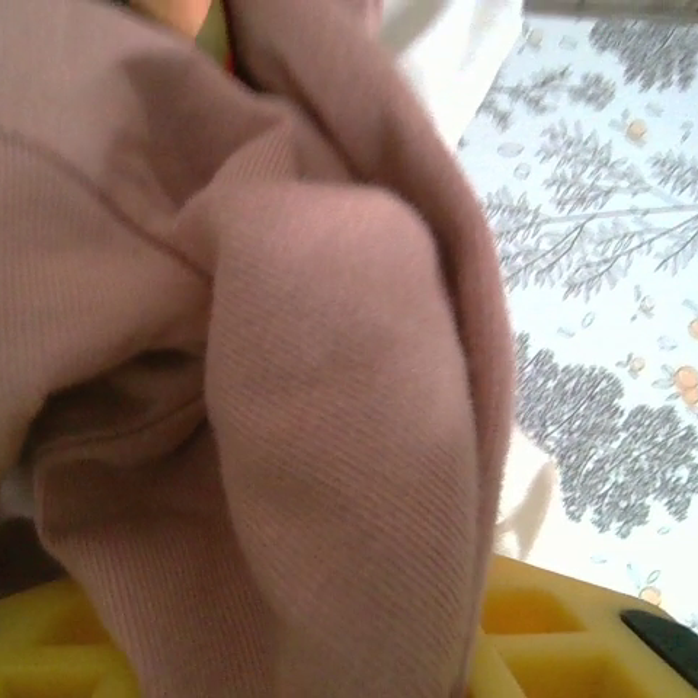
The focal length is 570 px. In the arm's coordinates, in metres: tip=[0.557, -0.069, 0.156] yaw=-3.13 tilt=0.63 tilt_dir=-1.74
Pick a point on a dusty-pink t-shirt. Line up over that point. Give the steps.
Dusty-pink t-shirt: pixel (304, 364)
Going straight down, the gripper lands at: (305, 557)
Offset right in the picture ≈ -0.006 m
Offset up in the picture ≈ 0.026 m
Picture right, in the arm's axes = (cos(yaw), sin(yaw)) = (cos(-3.13), sin(-3.13)) = (-1.000, -0.012)
Picture up, in the arm's axes = (-sin(yaw), cos(yaw)) = (0.012, -1.000)
Move = offset right × picture right + offset up × picture up = -0.006 × (-1.000, -0.012) + 0.026 × (0.012, -1.000) = (0.006, -0.026) m
Goal = tip + move = (0.557, -0.069) + (0.006, -0.026) = (0.563, -0.095) m
Length of the move = √(0.006² + (-0.026)²) = 0.027 m
Lined up to begin with (within 0.02 m)? 0.027 ≥ 0.02, so no
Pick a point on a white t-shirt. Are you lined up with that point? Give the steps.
White t-shirt: pixel (464, 44)
Going straight down, the gripper lands at: (305, 557)
Offset right in the picture ≈ 0.040 m
Offset up in the picture ≈ 0.109 m
Picture right, in the arm's axes = (cos(yaw), sin(yaw)) = (cos(-3.13), sin(-3.13)) = (-1.000, -0.012)
Picture up, in the arm's axes = (-sin(yaw), cos(yaw)) = (0.012, -1.000)
Move = offset right × picture right + offset up × picture up = 0.040 × (-1.000, -0.012) + 0.109 × (0.012, -1.000) = (-0.039, -0.109) m
Goal = tip + move = (0.557, -0.069) + (-0.039, -0.109) = (0.518, -0.178) m
Length of the move = √((-0.039)² + (-0.109)²) = 0.116 m
Lined up (within 0.02 m)? 0.116 ≥ 0.02, so no
